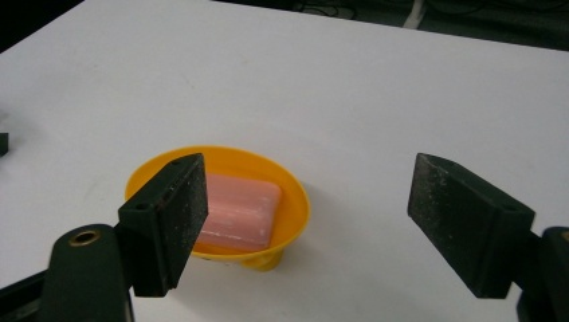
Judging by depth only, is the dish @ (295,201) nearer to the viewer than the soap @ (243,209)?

nope

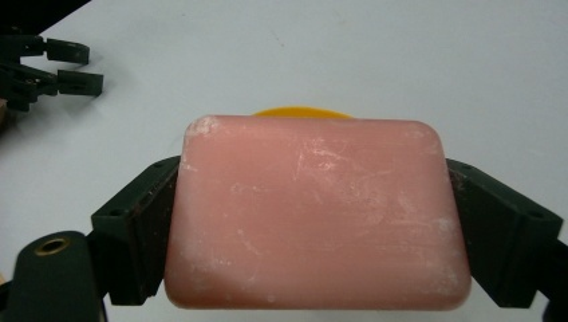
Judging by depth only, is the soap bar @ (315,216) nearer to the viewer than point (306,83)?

yep

